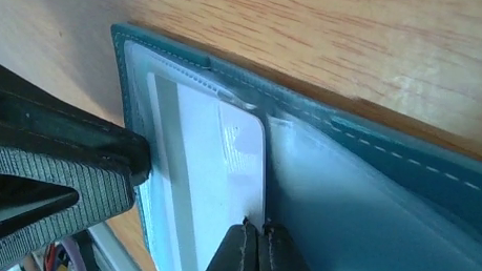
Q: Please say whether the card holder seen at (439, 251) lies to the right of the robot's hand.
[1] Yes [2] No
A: 1
